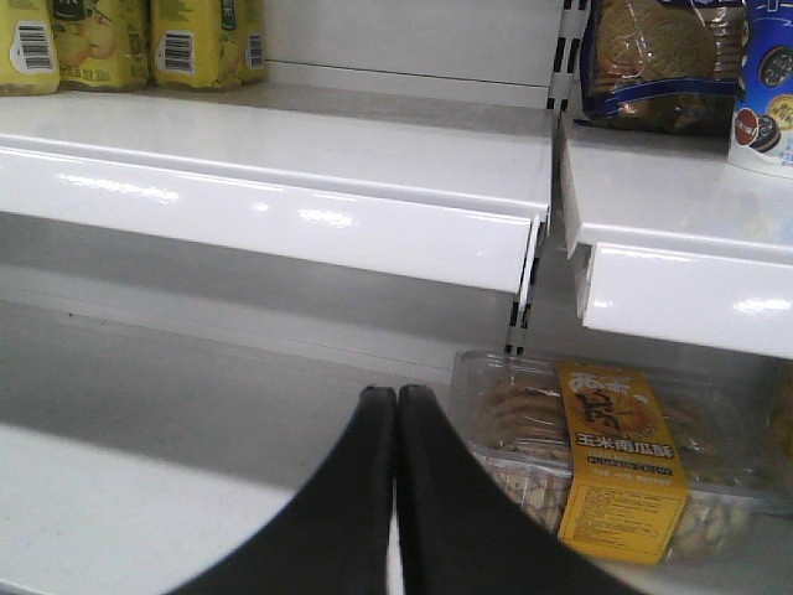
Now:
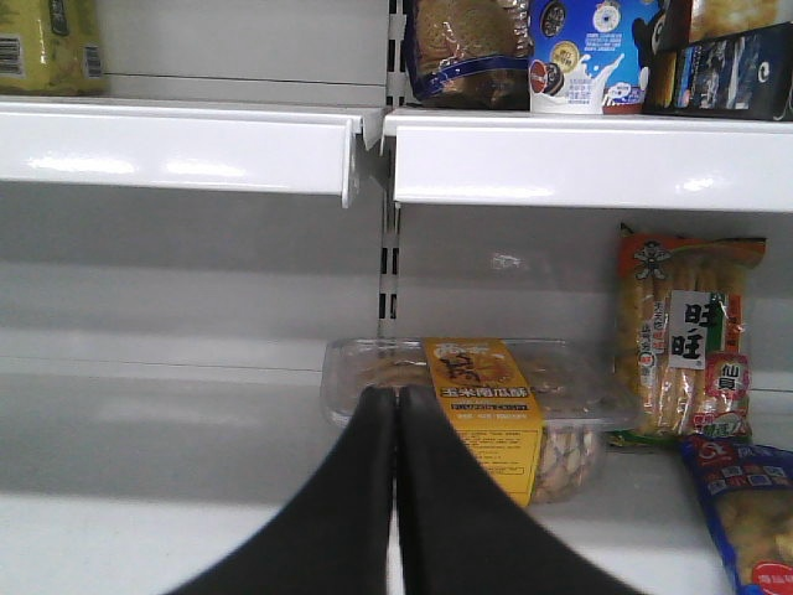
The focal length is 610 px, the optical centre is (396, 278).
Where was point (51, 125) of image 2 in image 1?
[232, 191]
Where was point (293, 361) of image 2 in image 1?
[417, 355]
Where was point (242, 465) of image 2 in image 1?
hidden
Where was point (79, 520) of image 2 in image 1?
[216, 498]
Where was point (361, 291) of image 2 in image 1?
[492, 295]
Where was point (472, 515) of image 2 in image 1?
on the gripper
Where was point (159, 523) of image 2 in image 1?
hidden
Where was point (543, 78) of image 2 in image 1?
[752, 131]
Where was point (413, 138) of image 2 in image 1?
[615, 262]
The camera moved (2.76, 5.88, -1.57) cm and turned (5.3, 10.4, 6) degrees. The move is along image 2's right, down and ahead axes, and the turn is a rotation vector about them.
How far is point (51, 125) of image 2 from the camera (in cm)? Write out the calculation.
In image 1: (232, 191)
Lens distortion: small
Without the rotation = (232, 191) rotated by (-5.3, -10.4, -6) degrees = (102, 269)
Disparity in y = 269 - 125 = 144 px
Pixels from centre = 269 - 278 = -9 px
Depth = (focal length * move down - pixels from centre * move ahead) / disparity = (610 * 5.88 - (-9) * (-1.57)) / 144 = (3586.8 - 14.13) / 144 = 3572.67 / 144 = 24.8 cm
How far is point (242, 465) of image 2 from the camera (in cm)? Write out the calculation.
In image 1: hidden, so can't triangulate
Depth: about 52.7 cm
